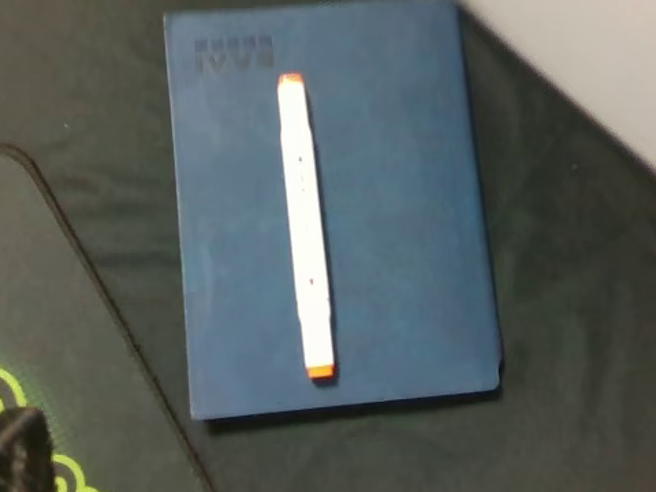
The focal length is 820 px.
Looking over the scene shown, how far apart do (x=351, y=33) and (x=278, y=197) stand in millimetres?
98

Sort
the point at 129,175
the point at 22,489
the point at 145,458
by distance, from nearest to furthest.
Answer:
the point at 22,489
the point at 145,458
the point at 129,175

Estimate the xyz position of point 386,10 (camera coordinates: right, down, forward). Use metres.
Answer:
(0.031, -0.125, 0.440)

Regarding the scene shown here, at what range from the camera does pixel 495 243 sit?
0.440 metres

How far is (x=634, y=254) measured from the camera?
44.4 centimetres

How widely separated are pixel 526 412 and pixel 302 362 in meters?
0.120

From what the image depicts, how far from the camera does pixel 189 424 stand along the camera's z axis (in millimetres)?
414

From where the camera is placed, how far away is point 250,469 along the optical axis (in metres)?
0.411

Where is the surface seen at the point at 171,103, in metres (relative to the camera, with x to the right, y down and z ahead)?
(-0.080, -0.073, 0.423)

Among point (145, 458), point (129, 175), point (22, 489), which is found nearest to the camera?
point (22, 489)

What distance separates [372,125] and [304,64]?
4.8 cm

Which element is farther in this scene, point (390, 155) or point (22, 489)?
point (390, 155)

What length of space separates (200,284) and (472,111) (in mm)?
177

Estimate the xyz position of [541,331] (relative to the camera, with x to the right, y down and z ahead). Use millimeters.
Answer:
(113, 45, 433)

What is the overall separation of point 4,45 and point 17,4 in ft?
0.082

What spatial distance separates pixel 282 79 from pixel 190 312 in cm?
12.9

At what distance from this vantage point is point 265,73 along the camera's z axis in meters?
0.429

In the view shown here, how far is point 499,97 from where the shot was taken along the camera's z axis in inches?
18.07

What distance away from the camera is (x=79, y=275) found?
42.6 centimetres

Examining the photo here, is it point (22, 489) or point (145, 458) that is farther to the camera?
point (145, 458)

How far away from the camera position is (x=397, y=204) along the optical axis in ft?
1.375

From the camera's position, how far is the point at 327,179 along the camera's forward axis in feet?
1.375
